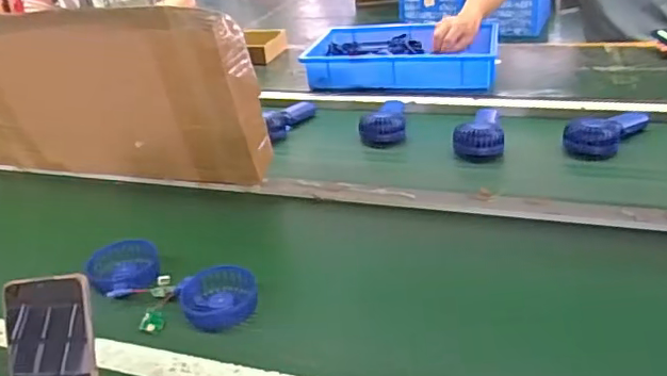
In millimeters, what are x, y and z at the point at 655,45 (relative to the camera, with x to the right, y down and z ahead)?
(684, -305, 1242)

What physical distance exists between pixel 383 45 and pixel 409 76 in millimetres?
182

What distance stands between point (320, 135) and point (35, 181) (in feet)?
1.758

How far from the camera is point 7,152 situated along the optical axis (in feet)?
3.552

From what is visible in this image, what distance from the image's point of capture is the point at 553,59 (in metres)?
1.369

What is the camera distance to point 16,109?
97.9cm

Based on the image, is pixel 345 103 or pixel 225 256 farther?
pixel 345 103

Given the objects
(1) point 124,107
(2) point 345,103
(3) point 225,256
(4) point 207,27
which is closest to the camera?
(4) point 207,27

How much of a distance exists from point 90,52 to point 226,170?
0.259m

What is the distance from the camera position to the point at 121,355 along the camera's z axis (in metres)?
0.655

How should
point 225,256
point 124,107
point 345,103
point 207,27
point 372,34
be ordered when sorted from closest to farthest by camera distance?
point 207,27, point 124,107, point 225,256, point 345,103, point 372,34

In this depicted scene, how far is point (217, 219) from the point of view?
1.009 meters

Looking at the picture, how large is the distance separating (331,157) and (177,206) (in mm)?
288

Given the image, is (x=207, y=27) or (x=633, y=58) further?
(x=633, y=58)

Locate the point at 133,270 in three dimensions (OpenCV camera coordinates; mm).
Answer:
(-248, 100, 753)

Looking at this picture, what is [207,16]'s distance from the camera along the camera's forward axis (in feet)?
2.619

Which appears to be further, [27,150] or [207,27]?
[27,150]

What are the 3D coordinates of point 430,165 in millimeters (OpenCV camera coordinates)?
(170, -41, 1038)

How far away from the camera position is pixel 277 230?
0.976 m

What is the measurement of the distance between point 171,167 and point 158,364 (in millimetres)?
396

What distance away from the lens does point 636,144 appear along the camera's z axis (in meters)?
0.967

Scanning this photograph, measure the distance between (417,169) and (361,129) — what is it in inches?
5.42

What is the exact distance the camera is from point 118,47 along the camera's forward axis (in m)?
0.823
